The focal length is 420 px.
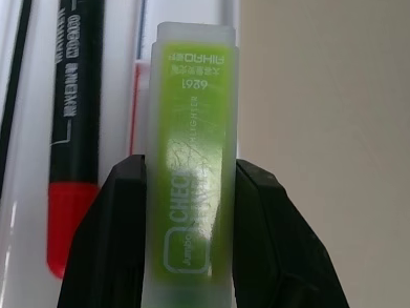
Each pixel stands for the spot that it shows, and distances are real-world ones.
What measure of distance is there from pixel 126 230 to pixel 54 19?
11.8cm

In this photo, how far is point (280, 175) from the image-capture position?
159 millimetres

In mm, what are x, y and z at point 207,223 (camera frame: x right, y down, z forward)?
(0, 18, 109)

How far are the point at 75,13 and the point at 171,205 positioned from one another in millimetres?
93

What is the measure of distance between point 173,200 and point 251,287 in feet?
0.098

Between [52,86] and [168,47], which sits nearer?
[168,47]

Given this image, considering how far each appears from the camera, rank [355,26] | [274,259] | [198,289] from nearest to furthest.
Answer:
[274,259], [198,289], [355,26]

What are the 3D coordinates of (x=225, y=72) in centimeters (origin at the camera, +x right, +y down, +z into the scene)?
(0.5, -2.2, 11.4)

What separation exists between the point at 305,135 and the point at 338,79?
0.027 meters

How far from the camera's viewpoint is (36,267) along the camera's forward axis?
0.142 meters

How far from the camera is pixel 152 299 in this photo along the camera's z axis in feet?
0.338

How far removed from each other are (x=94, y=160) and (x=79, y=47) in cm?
4.4

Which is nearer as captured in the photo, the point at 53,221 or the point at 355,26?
the point at 53,221

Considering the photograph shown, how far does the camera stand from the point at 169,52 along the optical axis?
0.112m

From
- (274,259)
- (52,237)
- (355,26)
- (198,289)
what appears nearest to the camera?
(274,259)

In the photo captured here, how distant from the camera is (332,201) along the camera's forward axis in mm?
157

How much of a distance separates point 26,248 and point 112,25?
0.309 ft

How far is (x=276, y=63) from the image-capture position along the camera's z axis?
0.558 feet

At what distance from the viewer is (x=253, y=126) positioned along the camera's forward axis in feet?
0.535

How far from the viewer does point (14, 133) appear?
0.154 metres

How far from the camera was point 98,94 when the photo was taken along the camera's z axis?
0.506 feet

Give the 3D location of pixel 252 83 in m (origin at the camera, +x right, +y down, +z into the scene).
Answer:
(0.018, -0.028, 0.168)

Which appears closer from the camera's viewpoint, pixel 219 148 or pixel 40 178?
pixel 219 148
